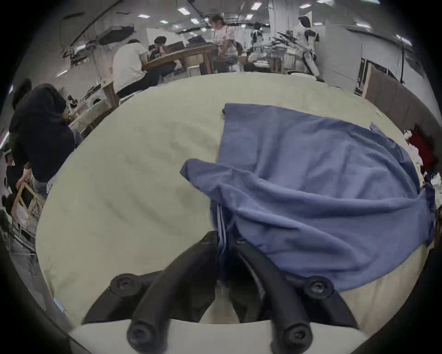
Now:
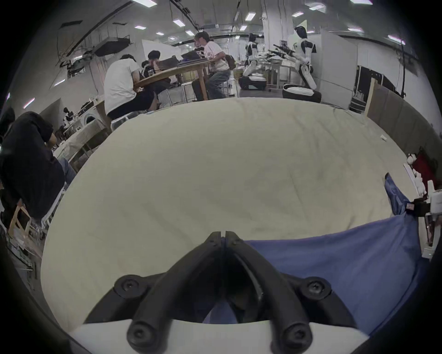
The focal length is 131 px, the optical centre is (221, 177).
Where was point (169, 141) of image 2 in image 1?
[180, 95]
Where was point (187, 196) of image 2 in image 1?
[195, 113]
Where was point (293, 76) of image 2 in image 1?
[298, 65]
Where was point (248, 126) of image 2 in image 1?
[246, 84]
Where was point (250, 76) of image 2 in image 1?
[255, 62]
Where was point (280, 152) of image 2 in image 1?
[270, 95]
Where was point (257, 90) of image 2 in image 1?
hidden
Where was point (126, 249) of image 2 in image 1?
[136, 148]
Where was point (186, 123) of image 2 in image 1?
[194, 86]
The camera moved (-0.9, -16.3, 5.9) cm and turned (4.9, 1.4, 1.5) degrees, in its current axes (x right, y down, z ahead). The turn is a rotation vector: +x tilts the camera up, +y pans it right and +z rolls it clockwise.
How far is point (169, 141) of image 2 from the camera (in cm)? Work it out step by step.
Same point in image 1: (180, 95)
Lens distortion: too large to triangulate
Depth ≈ 39.6 cm
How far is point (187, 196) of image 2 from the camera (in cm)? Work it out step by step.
Same point in image 1: (195, 113)
Lens distortion: too large to triangulate
Depth ≈ 23.9 cm
